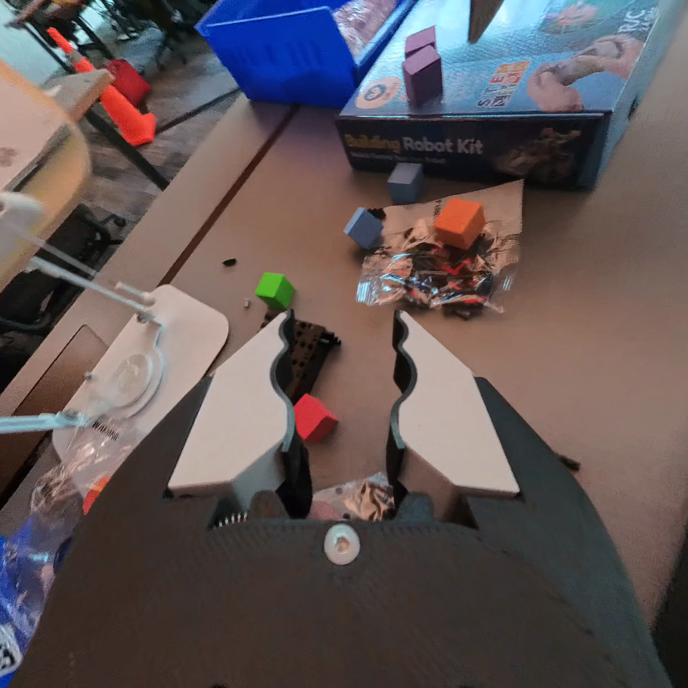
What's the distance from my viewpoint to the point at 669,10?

20.9 centimetres

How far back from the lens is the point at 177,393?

29.8 centimetres

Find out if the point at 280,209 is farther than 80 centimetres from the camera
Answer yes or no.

no

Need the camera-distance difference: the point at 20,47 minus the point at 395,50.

427.9 centimetres

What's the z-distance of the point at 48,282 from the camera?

103.5 centimetres

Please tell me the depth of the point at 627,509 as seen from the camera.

15.6 centimetres

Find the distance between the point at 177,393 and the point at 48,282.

118.6 centimetres

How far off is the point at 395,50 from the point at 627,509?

42.8 centimetres

